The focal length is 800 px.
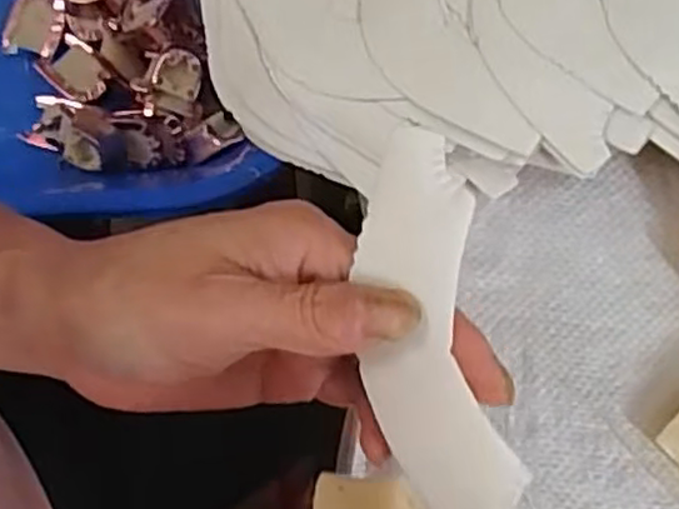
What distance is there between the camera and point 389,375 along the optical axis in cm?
22.3

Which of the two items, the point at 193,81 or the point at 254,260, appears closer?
the point at 254,260

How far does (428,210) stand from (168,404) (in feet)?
0.351

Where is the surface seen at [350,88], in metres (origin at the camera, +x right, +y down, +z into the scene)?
(0.004, -0.066, 0.322)

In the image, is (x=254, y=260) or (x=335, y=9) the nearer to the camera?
(x=254, y=260)

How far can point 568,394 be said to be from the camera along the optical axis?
0.308 metres

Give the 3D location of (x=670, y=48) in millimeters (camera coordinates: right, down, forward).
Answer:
(125, -77, 303)

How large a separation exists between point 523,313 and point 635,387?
0.172 ft

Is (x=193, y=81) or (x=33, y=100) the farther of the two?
(x=33, y=100)

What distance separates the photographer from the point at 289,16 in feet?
1.099

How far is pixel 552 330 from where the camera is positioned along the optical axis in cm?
31.4

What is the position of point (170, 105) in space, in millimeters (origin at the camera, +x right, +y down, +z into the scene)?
(-115, -101, 550)

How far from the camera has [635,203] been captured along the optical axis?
0.329 meters

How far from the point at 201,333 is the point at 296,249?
0.036 m

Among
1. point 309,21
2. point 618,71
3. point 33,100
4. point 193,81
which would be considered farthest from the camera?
point 33,100

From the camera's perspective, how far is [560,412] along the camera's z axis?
30.6cm

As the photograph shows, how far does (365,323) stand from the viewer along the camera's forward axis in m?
0.210

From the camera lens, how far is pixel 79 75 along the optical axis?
0.604m

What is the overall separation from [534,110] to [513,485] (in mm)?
150

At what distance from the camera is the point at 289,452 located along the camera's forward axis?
38.9cm

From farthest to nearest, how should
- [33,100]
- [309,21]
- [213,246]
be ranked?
[33,100], [309,21], [213,246]

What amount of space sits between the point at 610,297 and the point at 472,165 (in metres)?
0.077

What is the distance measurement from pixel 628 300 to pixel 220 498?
8.25 inches
